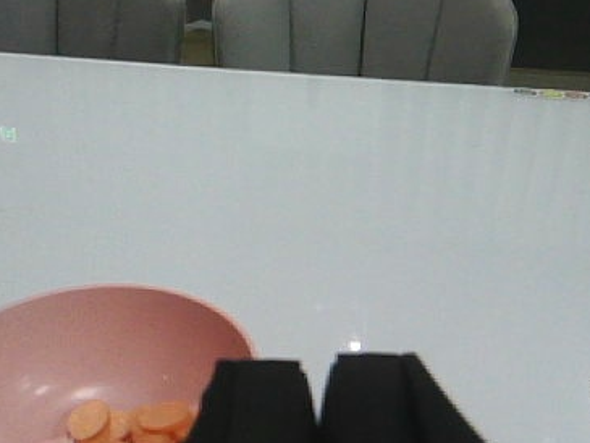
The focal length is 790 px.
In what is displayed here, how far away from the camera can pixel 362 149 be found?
0.709m

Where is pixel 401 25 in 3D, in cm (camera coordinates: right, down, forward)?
(17.4, -32.1, 129.2)

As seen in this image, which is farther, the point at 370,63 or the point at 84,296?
the point at 370,63

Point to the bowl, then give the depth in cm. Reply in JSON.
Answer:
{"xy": [63, 411], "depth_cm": 37.0}

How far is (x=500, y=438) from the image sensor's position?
38.4 centimetres

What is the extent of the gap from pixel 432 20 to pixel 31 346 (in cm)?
103.9

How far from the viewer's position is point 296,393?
104mm

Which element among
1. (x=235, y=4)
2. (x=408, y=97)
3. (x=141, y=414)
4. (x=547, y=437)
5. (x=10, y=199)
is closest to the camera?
(x=141, y=414)

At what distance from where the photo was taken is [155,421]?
35.1 centimetres

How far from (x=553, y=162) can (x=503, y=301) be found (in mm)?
254

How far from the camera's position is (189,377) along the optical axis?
376mm

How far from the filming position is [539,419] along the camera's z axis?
398 mm

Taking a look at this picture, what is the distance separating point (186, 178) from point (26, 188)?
12.0 cm

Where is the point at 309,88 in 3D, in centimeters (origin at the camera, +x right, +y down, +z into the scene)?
(1.6, -14.5, 86.3)

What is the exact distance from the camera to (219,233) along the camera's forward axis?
0.553 metres

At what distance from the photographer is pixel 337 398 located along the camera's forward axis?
4.11 inches

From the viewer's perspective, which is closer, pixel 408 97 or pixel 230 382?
pixel 230 382

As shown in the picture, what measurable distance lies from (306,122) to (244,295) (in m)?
0.318
